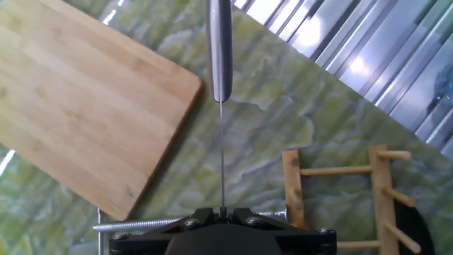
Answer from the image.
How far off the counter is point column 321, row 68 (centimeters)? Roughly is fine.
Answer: 0
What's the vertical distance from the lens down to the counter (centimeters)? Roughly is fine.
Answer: 45
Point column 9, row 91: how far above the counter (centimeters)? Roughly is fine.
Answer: 2
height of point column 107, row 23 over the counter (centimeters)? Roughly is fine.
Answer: 0
